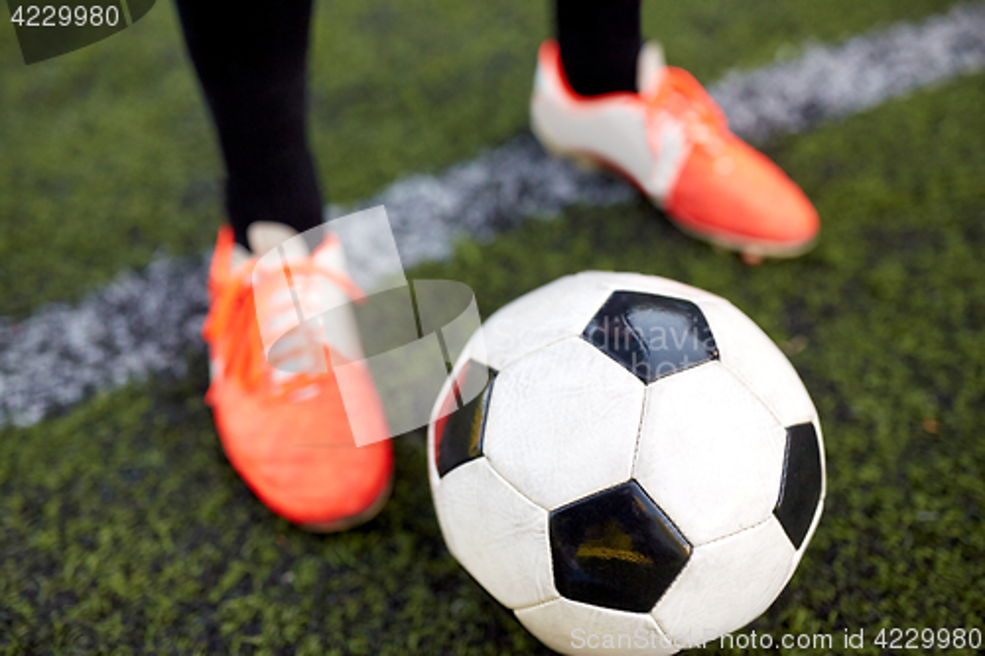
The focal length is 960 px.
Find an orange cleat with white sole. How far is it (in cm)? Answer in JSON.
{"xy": [294, 385], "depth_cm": 66.0}
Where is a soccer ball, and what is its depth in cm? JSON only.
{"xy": [625, 465], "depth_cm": 49.3}
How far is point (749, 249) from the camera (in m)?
0.81
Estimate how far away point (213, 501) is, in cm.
66.5
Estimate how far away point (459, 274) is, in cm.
81.7
